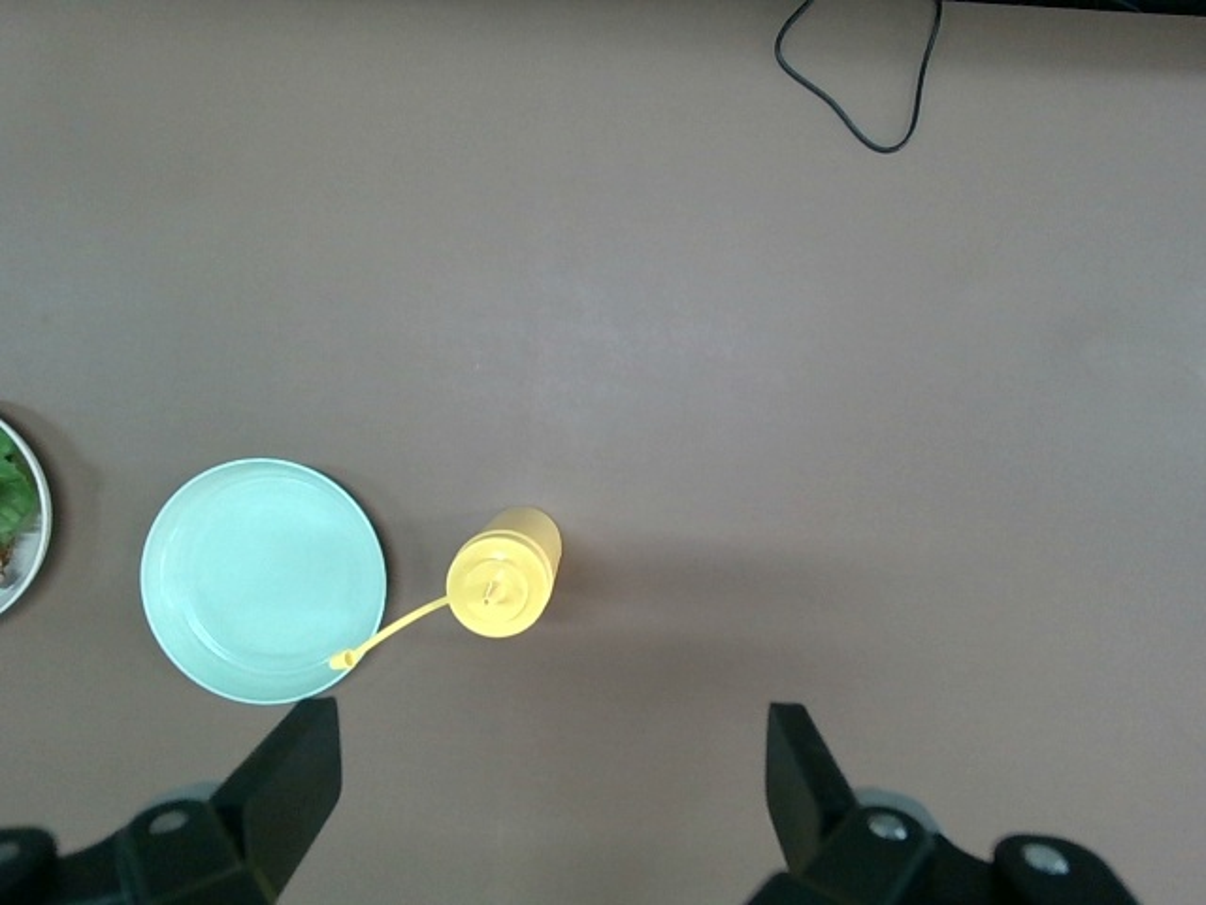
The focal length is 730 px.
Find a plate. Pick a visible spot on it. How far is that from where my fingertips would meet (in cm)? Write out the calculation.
Where the fingertips would meet: pixel (559, 721), depth ≈ 16.4 cm
Plate: pixel (260, 555), depth ≈ 59.7 cm
Ahead = object depth − fingertip depth = 59.7 − 16.4 = 43.3 cm
Right of the fingertips ≈ -27.4 cm
Down from the fingertips ≈ 2.2 cm
Distance = √(ahead² + right² + down²) = √(43.3² + (-27.4)² + 2.2²) = 51.3 cm
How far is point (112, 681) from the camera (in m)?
0.61
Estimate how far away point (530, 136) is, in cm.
58.8
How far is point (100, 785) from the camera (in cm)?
61.5
